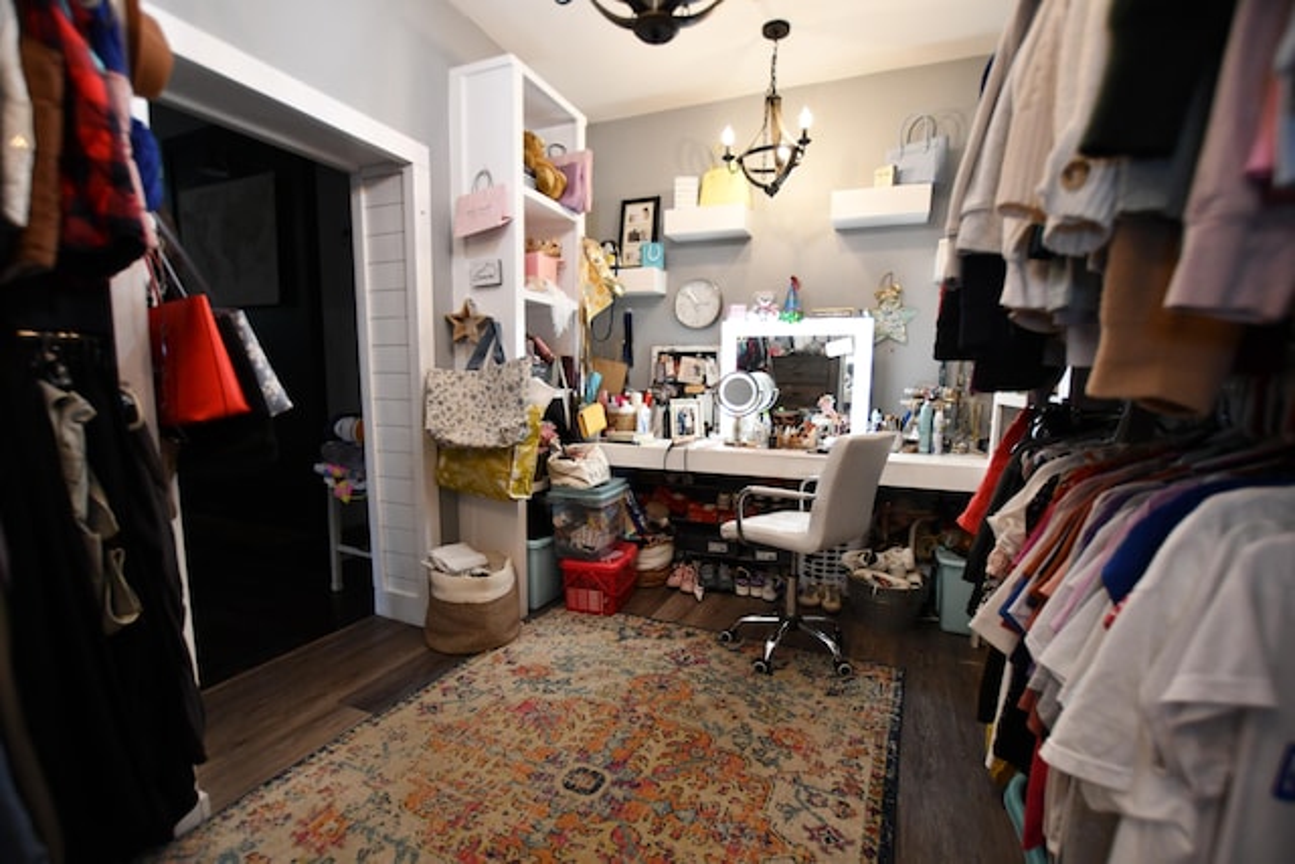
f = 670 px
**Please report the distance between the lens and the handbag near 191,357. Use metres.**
~1.69 m

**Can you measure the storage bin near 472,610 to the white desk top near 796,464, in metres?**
~1.51 m

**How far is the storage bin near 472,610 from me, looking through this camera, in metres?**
~2.61 m

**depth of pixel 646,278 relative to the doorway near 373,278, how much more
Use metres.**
~0.87 m

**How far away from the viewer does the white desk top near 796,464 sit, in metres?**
~3.00 m

